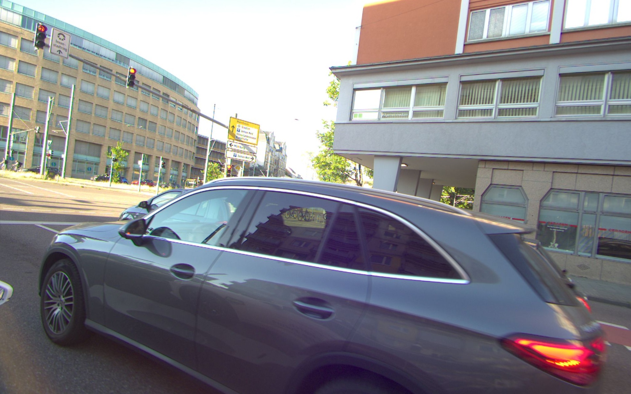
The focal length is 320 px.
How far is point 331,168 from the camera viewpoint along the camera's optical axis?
2869cm

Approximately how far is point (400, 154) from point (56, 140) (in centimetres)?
6581

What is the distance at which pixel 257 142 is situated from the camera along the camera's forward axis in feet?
69.5

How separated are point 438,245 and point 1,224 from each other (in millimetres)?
10225

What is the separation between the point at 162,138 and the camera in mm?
75016

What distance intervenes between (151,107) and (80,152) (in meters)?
17.4

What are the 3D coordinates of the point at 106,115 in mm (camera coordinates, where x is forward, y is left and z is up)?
(62608, 40622, 16770)

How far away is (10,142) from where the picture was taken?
164 feet

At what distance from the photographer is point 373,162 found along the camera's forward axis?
1768cm

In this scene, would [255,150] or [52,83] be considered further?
[52,83]

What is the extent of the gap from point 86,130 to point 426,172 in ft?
213

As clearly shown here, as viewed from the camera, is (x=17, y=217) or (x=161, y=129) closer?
(x=17, y=217)

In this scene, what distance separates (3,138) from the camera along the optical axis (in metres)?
52.3

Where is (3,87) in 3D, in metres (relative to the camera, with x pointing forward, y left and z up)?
(51.44, 49.67, 18.15)

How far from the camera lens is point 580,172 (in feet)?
38.8

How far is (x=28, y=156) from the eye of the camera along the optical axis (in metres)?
54.0

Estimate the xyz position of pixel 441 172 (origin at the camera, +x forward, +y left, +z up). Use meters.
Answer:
(18.27, -7.03, 1.82)

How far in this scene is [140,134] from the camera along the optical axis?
68986 mm

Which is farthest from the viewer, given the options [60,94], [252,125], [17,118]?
[60,94]

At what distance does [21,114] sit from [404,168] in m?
64.7

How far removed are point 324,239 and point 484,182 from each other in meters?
12.2

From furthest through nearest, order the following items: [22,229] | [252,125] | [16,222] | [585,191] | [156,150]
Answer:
[156,150] → [252,125] → [585,191] → [16,222] → [22,229]

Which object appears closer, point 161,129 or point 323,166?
point 323,166
